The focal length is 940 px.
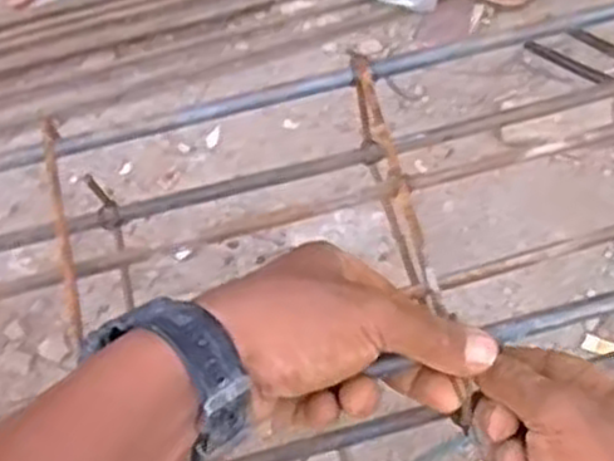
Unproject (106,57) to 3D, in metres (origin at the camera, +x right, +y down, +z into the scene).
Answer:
(-0.187, -0.164, 0.916)

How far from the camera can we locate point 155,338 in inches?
13.87

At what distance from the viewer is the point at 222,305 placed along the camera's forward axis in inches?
14.51

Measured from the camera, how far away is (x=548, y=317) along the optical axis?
42.7cm

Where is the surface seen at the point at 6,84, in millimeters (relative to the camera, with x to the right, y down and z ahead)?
(-276, -136, 917)

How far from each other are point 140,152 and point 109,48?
0.415 ft

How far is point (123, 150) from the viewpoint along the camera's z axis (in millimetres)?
855

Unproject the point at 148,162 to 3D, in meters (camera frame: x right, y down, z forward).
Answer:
(-0.139, -0.061, 0.863)

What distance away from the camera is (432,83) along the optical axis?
2.814ft

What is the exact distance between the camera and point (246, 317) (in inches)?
14.33

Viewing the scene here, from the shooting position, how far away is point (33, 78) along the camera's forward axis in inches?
36.14

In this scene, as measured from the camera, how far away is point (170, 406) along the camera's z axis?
1.136ft

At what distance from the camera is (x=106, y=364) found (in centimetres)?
34.6
